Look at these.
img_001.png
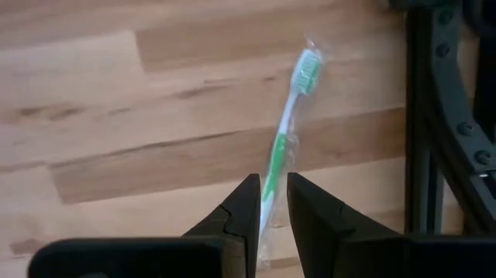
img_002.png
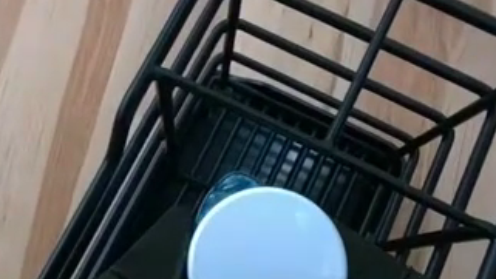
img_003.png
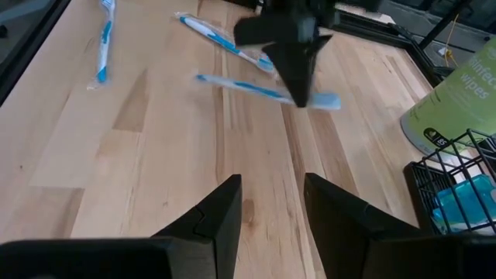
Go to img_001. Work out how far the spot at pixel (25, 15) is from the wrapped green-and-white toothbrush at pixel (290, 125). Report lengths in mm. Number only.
219
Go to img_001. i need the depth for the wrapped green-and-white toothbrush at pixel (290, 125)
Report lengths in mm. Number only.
207
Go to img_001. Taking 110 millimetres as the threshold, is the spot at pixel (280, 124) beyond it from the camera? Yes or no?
yes
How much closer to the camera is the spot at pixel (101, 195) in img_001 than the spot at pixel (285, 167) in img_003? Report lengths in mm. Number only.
86
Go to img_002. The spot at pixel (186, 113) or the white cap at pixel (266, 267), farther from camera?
spot at pixel (186, 113)
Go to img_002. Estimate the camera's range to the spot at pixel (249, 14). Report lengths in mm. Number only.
202
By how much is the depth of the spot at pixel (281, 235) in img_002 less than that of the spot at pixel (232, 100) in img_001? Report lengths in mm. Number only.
125
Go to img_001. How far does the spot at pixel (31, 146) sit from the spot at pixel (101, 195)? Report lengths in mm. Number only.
71
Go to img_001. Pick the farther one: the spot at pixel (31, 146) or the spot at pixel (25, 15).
spot at pixel (31, 146)
